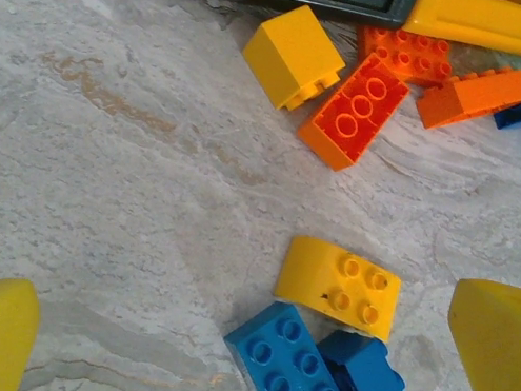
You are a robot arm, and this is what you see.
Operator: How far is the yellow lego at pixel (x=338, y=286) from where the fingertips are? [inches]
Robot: 4.5 in.
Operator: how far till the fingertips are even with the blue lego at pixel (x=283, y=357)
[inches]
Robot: 2.1 in.
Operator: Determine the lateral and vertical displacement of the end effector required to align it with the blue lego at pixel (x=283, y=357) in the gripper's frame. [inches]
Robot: 0.7 in right, 3.4 in down.
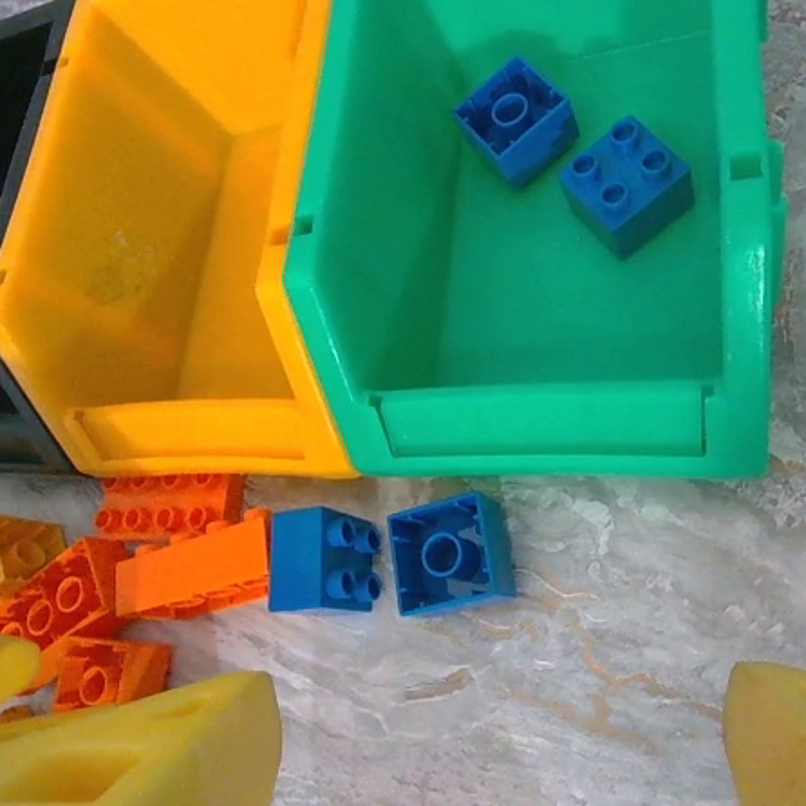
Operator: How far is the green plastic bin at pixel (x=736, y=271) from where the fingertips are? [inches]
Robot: 4.1 in.
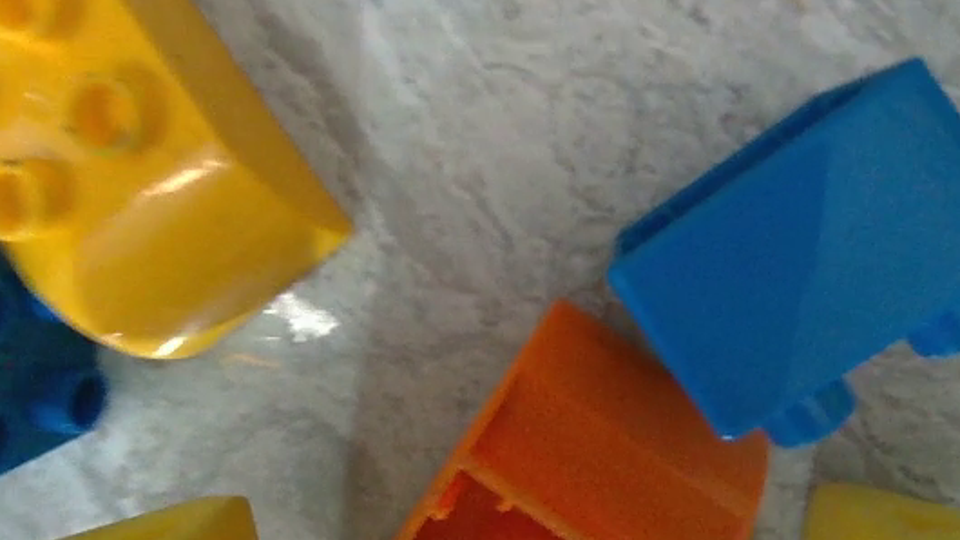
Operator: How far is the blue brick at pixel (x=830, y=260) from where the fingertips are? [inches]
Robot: 2.2 in.
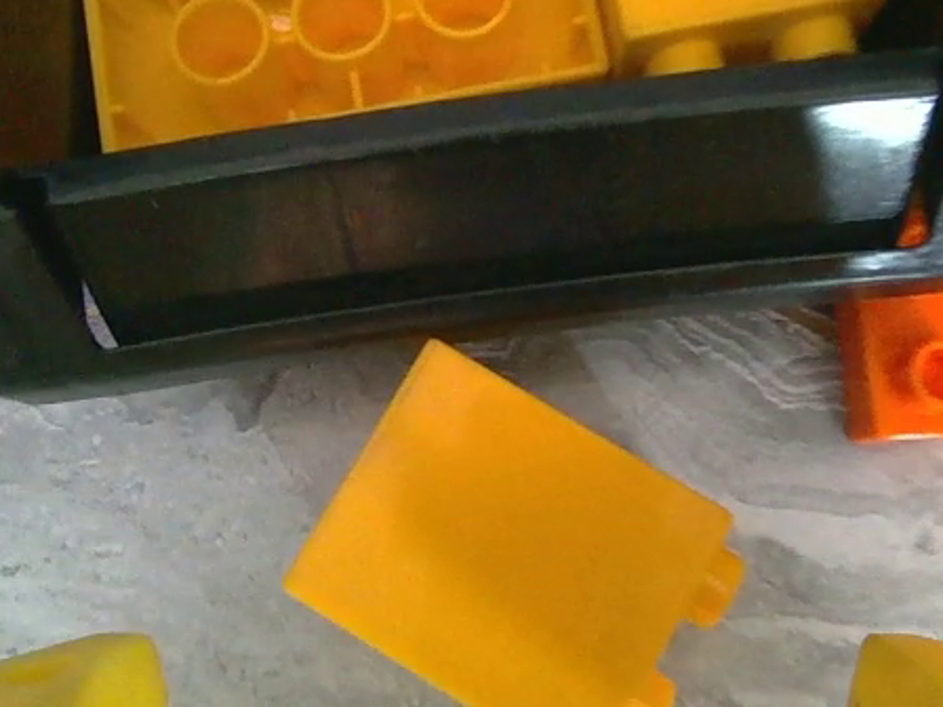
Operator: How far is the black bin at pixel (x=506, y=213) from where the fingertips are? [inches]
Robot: 2.0 in.
